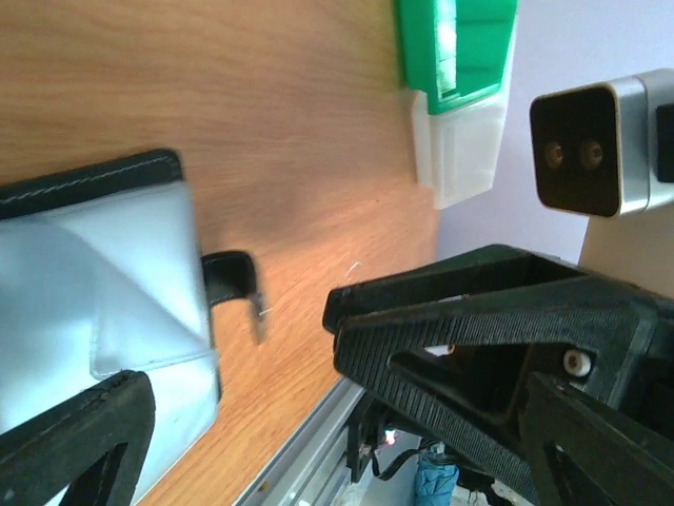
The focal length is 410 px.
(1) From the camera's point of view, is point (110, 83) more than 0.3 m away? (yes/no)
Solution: no
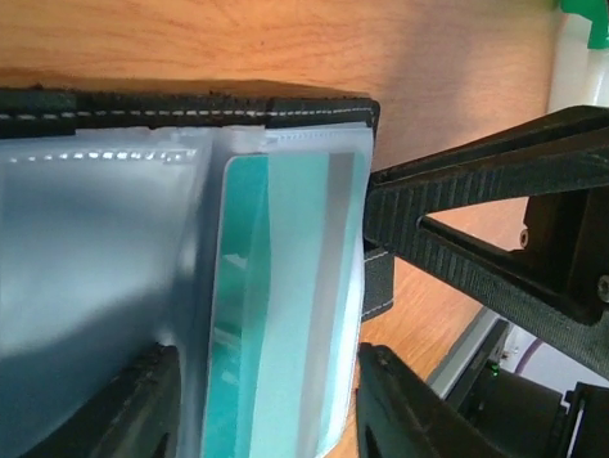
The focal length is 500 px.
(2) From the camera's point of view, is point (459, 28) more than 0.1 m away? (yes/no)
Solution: yes
